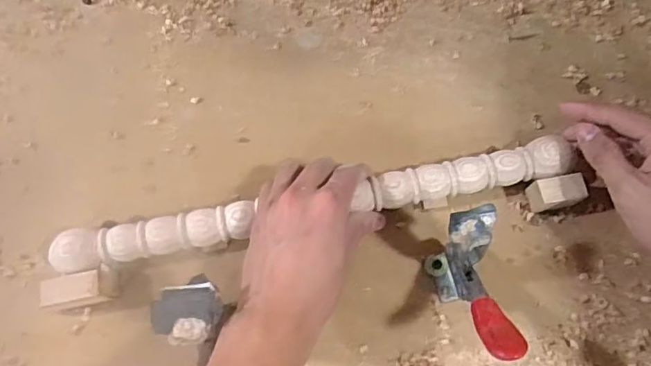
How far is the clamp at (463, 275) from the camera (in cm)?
39.5
